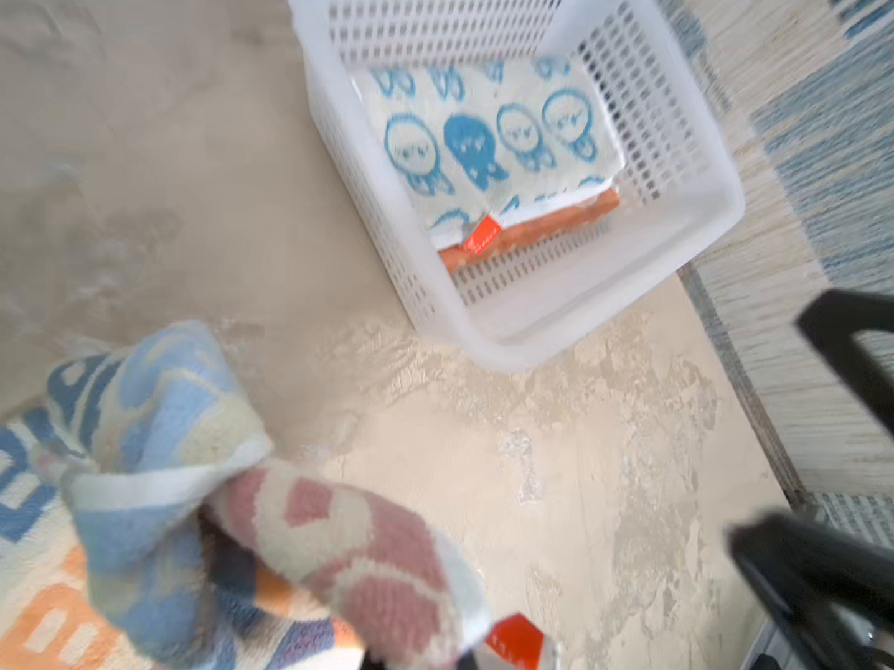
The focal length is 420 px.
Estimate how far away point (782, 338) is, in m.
0.475
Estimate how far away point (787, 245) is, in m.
0.443
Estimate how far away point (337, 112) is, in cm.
21.9
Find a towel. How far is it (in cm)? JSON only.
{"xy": [500, 144], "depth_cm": 35.4}
